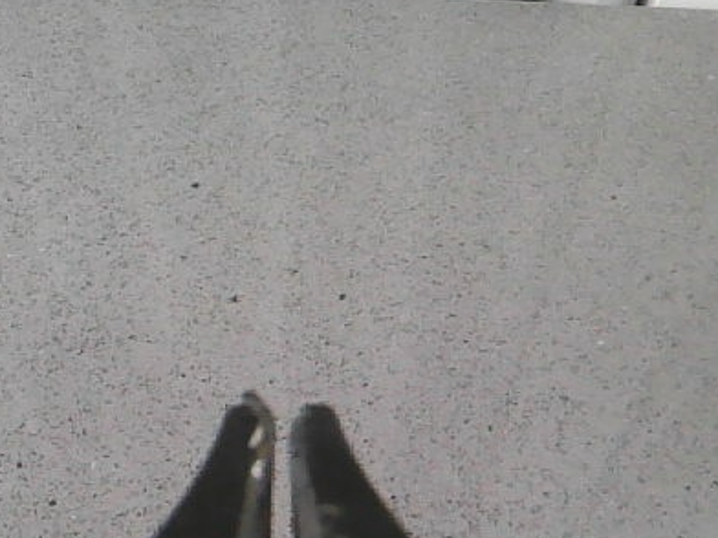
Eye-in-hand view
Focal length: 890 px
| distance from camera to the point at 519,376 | 47.2 cm |
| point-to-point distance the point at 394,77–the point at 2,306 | 29.9 cm |
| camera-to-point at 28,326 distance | 47.4 cm |
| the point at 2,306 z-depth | 48.2 cm |
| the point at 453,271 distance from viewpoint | 51.2 cm |
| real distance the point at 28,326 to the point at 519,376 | 26.1 cm |
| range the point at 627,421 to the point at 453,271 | 11.9 cm |
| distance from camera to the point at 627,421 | 45.9 cm |
